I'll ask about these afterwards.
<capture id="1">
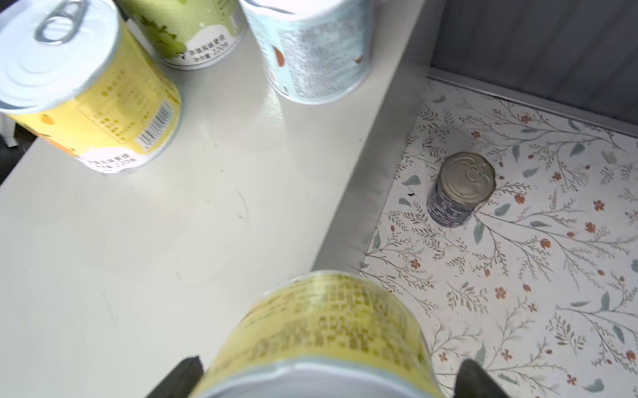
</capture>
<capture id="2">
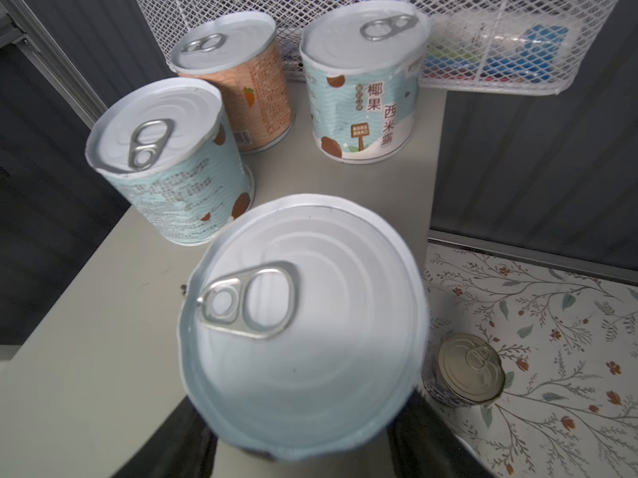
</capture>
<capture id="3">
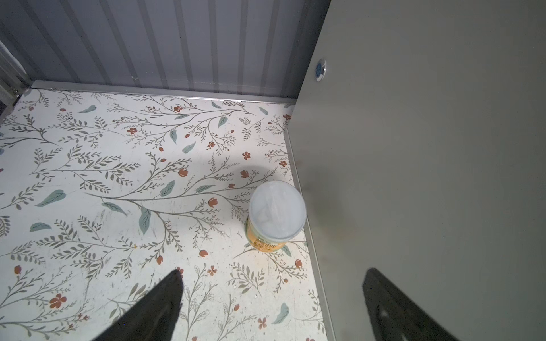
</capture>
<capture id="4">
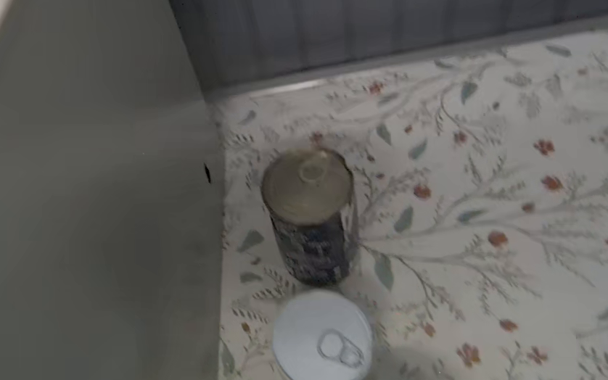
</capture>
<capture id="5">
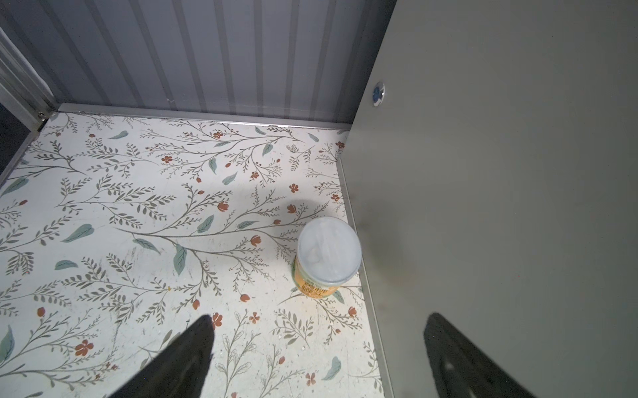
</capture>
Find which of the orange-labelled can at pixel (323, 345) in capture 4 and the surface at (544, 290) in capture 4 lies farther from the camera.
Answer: I think the surface at (544, 290) in capture 4.
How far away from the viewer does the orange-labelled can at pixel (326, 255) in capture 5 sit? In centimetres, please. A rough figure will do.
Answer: 25 cm or so.
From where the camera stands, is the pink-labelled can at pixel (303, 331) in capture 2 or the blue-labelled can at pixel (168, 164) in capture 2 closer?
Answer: That's the pink-labelled can.
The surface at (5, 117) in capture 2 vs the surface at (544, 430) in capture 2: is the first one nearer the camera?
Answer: no
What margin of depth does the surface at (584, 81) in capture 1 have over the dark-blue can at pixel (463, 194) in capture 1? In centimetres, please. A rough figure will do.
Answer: My estimate is 10 cm.
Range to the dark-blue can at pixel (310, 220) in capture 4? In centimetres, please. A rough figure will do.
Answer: Around 40 cm.
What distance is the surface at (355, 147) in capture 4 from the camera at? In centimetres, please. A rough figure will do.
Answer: That's 57 cm.
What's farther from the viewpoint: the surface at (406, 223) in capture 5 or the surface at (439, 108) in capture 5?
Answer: The surface at (406, 223) in capture 5 lies farther out.
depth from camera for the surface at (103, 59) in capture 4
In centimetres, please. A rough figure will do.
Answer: The depth is 27 cm.
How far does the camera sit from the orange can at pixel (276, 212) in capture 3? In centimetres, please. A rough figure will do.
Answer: Its depth is about 24 cm.
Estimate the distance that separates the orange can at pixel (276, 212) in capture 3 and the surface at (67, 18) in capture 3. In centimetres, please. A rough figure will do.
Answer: roughly 46 cm
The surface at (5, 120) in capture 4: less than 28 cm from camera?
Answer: yes
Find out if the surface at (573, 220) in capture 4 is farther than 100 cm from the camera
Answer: no
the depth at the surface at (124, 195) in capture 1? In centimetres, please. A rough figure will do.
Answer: It's roughly 20 cm from the lens.
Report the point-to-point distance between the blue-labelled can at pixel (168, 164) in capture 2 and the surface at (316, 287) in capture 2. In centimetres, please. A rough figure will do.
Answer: I'd say 9 cm.
